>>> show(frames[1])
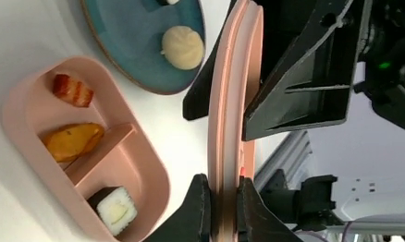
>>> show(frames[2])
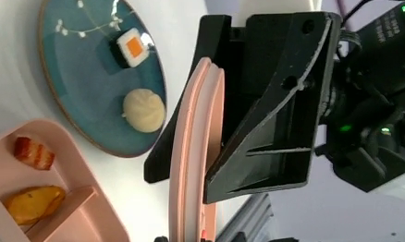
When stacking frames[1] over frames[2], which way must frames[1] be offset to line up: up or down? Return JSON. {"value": "down"}
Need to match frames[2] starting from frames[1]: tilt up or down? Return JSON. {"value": "up"}
